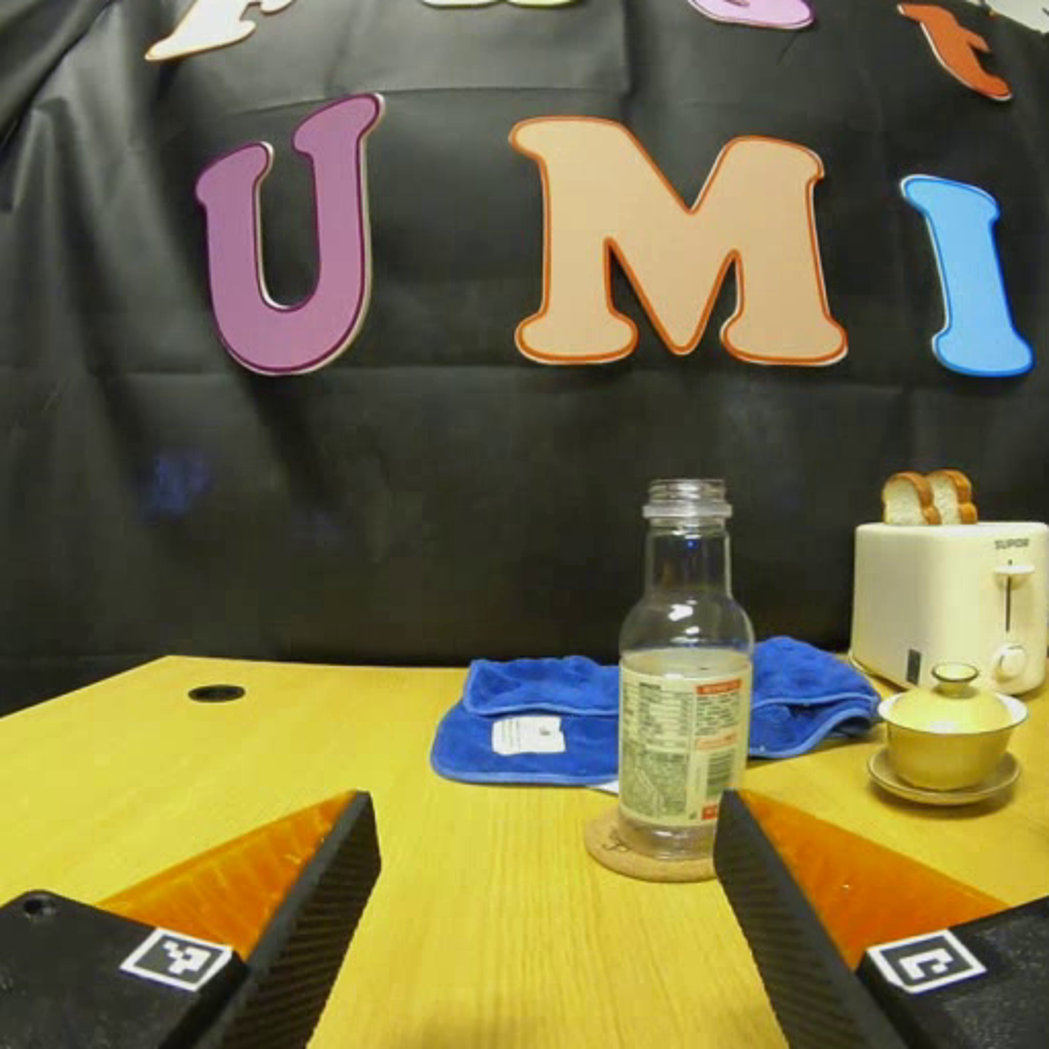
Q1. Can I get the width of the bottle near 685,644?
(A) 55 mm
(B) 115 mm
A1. (A) 55 mm

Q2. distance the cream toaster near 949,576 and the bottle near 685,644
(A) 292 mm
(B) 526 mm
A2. (A) 292 mm

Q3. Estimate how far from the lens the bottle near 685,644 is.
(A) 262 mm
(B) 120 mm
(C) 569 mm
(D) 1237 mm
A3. (A) 262 mm

